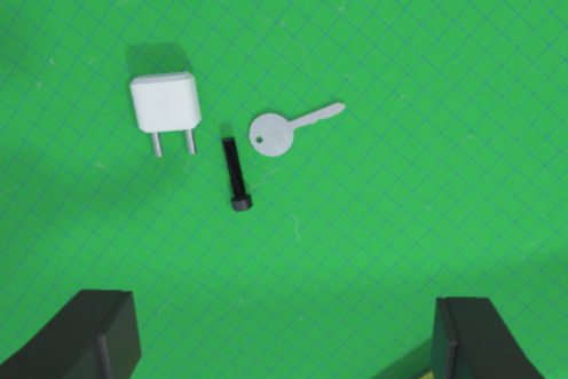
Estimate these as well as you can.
gripper advance to level with the charger (cm) ... 19.8
side offset from the gripper to the surface at 359,47 (cm) ... 2.0 right
sideways offset of the bolt from fingertips (cm) ... 4.9 left
